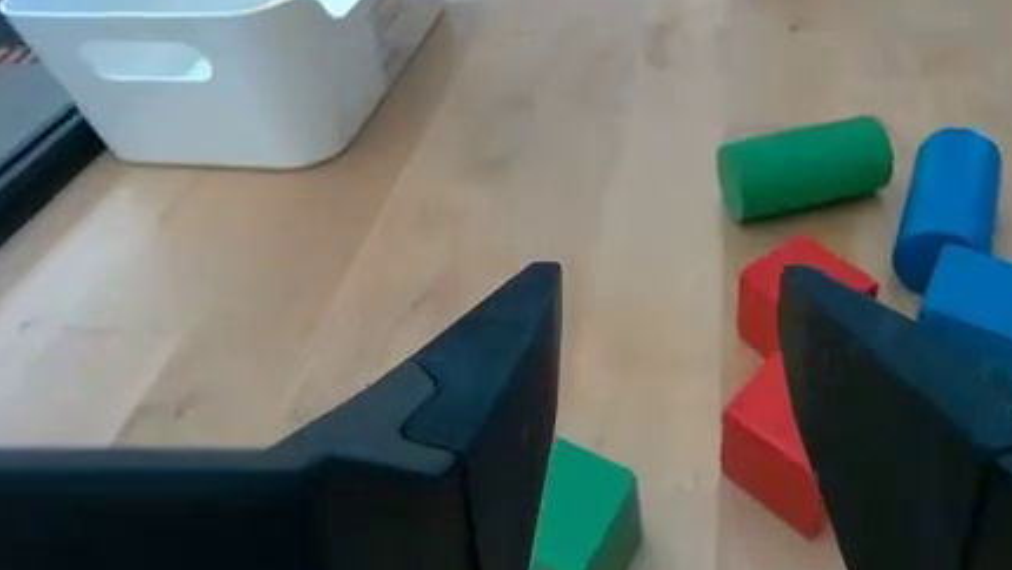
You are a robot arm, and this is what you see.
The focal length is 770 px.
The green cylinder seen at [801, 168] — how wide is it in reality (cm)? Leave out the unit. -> 3.0
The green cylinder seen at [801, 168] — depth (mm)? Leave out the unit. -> 280
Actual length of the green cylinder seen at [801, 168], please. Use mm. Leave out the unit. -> 64
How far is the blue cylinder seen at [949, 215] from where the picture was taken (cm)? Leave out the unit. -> 24.7
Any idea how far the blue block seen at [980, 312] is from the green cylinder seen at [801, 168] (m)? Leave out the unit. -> 0.085
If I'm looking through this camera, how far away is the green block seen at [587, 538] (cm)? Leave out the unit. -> 17.2
